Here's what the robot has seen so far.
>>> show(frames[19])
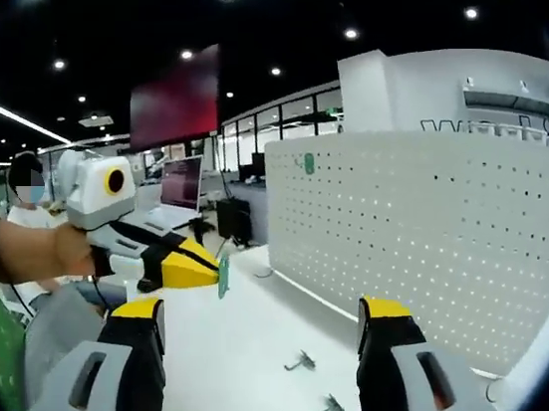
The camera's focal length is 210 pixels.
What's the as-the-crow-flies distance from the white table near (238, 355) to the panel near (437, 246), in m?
0.373 m
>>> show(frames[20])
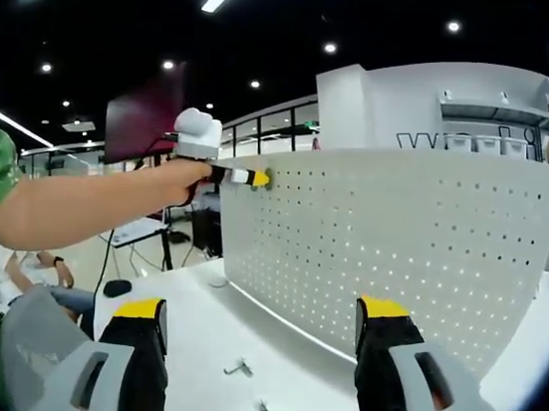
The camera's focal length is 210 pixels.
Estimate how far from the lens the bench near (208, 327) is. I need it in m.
0.400 m
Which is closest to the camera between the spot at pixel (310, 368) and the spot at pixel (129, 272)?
the spot at pixel (310, 368)
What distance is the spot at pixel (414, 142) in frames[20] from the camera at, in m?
2.069 m
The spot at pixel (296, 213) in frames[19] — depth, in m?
0.491 m
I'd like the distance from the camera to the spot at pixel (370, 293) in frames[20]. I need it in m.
0.277 m
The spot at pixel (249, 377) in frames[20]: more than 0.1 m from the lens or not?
yes
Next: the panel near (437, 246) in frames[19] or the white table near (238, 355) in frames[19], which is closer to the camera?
the panel
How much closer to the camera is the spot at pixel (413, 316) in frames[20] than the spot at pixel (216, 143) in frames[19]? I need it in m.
4.879 m
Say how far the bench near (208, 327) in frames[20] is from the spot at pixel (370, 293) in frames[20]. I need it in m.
0.345 m
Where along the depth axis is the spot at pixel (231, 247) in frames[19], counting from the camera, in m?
2.646 m
